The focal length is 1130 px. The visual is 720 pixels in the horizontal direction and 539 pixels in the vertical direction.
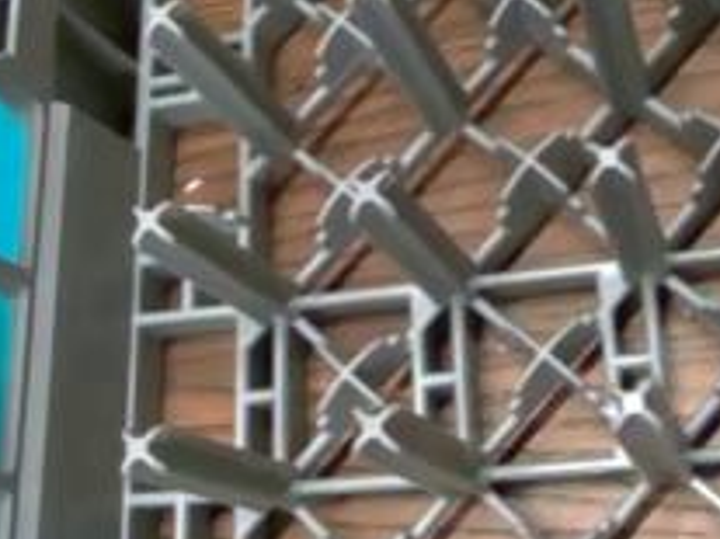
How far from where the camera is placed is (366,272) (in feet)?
1.10

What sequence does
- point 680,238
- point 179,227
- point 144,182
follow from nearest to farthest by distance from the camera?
point 179,227 → point 680,238 → point 144,182

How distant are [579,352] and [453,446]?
0.175ft

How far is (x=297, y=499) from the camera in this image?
313 millimetres

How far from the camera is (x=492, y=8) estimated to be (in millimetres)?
339

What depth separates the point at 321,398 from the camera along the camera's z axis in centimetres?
32.9

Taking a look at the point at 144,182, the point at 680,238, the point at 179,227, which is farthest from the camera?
the point at 144,182

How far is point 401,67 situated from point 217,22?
0.360ft

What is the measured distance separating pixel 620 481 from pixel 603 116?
102 millimetres

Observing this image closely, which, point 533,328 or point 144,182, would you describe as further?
point 144,182

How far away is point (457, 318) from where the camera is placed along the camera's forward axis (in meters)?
0.31

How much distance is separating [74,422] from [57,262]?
0.04 meters

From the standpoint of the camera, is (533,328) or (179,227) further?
(533,328)

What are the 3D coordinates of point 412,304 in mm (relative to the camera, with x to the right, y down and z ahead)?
(16, 10, 321)

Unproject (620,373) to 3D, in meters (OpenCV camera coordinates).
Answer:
(0.070, 0.028, 0.298)

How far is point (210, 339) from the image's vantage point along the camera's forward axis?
1.141 ft

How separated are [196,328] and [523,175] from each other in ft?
0.36

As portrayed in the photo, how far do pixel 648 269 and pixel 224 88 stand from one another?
0.12m

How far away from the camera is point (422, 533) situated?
11.83 inches

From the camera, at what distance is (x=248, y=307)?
0.31 m

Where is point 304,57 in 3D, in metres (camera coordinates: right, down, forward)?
(-0.017, -0.069, 0.368)

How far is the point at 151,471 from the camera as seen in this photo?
24.9cm
